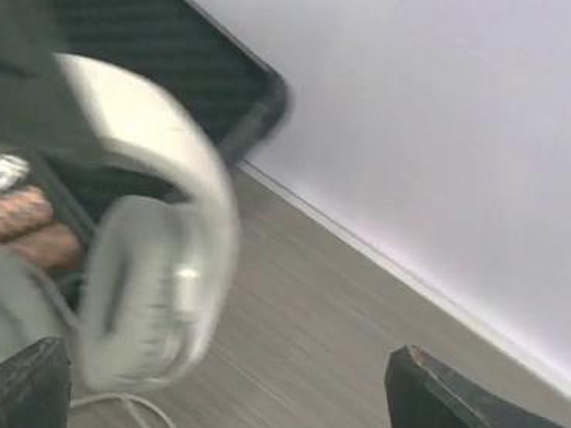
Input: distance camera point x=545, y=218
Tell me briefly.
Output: Along the camera's viewing axis, point x=545, y=218 is 62.4 cm out.
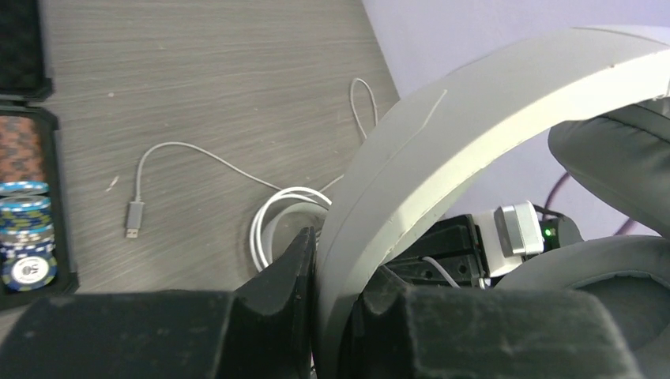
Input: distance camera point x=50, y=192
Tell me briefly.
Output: Along the camera's viewing axis, point x=50, y=192 is 35.4 cm out.
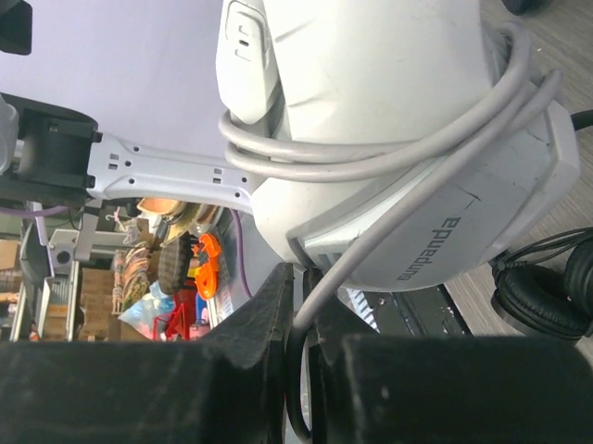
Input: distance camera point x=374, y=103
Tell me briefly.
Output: Along the camera's viewing axis, point x=374, y=103 is 10.0 cm out.
